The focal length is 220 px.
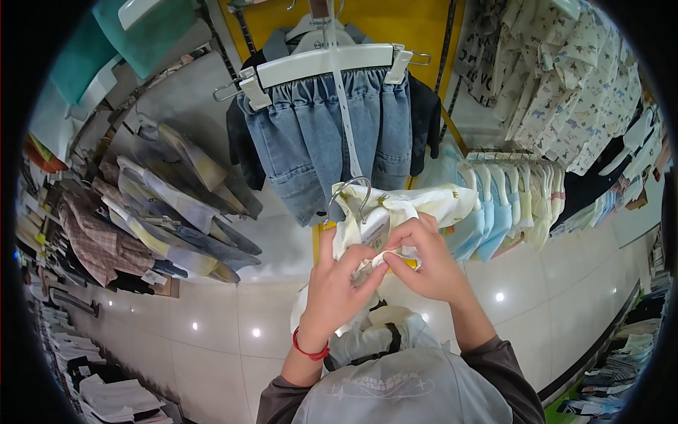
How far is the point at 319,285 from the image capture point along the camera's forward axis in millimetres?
234

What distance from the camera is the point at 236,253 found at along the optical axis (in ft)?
2.195

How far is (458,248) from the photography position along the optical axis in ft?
2.288

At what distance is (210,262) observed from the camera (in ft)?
1.506

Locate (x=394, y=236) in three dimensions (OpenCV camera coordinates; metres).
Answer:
(0.051, 0.015, 0.227)

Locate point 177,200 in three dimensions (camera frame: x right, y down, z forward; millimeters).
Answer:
(-405, -52, 403)

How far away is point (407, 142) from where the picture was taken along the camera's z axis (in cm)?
33.9

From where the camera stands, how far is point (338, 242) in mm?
232

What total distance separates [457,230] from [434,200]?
458mm

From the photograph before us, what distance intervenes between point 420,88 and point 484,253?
65.8 centimetres

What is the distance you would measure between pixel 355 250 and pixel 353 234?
0.057 feet

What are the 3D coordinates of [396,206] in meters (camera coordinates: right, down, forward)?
(0.056, -0.018, 0.240)

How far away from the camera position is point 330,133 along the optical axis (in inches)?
11.05

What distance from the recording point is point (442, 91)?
53.6cm

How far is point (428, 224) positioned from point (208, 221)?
55.2 cm

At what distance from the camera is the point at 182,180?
0.618 meters

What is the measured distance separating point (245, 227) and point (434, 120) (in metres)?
1.113
